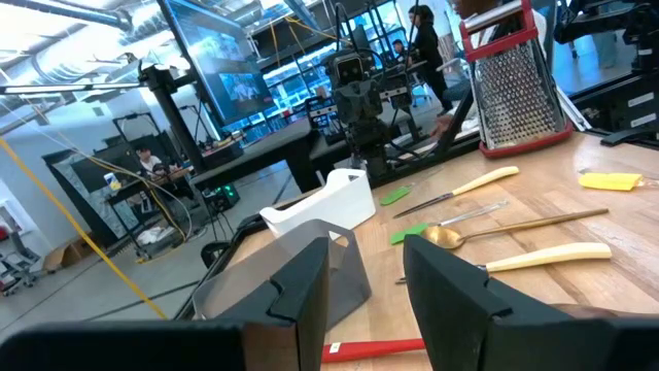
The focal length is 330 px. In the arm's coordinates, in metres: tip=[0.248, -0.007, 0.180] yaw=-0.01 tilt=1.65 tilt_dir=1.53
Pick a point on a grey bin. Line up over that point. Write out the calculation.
Grey bin: pixel (220, 293)
Where the gripper would land: below the picture
Error right in the picture: about -0.225 m
Error up in the picture: about 0.287 m
Picture right, in the arm's axes = (cos(yaw), sin(yaw)) = (cos(-0.01), sin(-0.01)) = (1.000, -0.010)
Picture up, in the arm's axes = (-sin(yaw), cos(yaw)) = (0.010, 1.000)
Move = error right * picture right + error up * picture up = -0.225 * (1.000, -0.010) + 0.287 * (0.010, 1.000) = (-0.222, 0.289) m
Goal = tip + move = (0.248, -0.007) + (-0.222, 0.289) = (0.026, 0.282) m
Distance to move = sqrt((-0.222)^2 + 0.289^2) = 0.364 m
Already lined up (within 0.02 m)? 0.364 >= 0.02, so no
